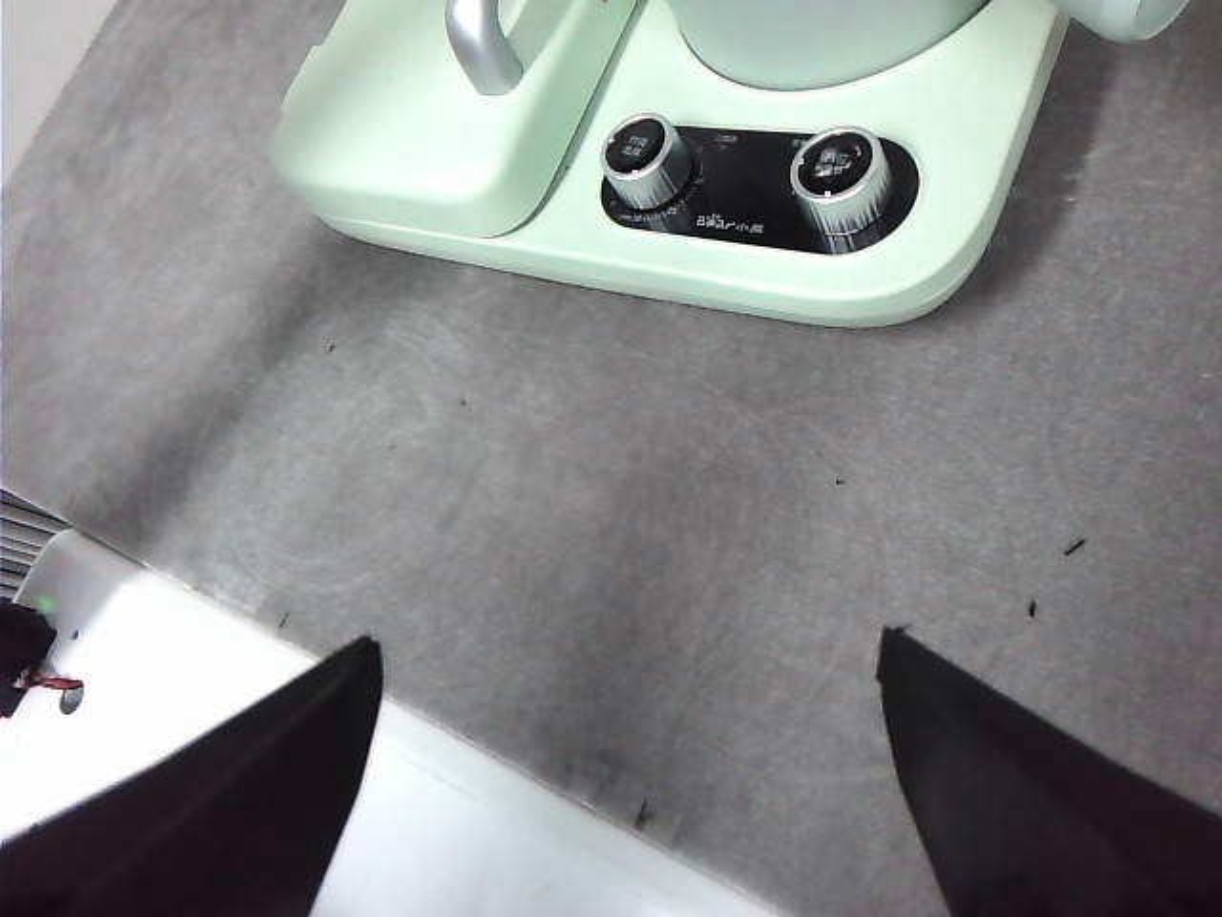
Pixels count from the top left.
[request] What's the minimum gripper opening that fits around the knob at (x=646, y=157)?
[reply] Just about 0.033 m.
